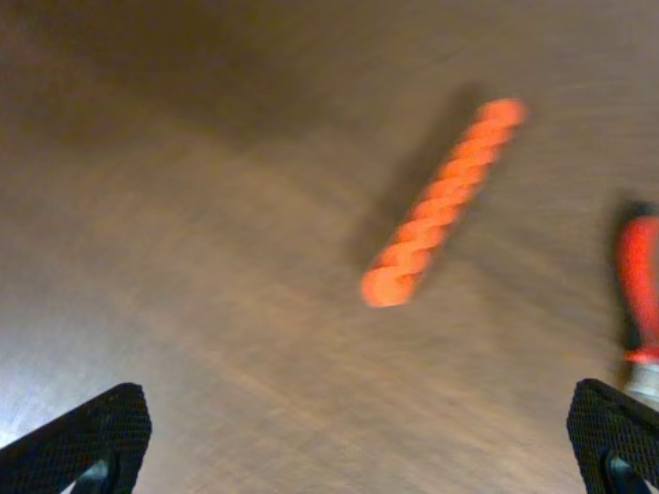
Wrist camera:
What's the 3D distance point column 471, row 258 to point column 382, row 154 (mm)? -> 73
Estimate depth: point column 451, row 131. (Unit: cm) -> 24.2
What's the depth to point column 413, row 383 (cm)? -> 21.8
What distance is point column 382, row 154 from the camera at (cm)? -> 24.1
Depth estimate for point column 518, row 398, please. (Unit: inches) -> 8.4
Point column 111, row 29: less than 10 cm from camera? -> No
